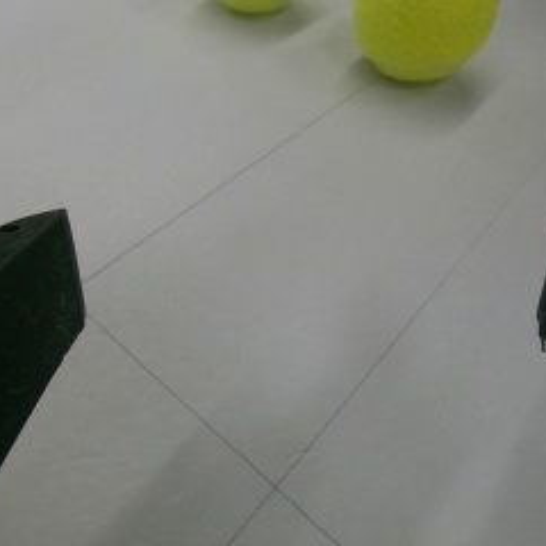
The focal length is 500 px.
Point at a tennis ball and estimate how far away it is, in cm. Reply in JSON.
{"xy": [422, 37], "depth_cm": 21.7}
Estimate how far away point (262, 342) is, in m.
0.154
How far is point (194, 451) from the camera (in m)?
0.131
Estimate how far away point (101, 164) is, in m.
0.203
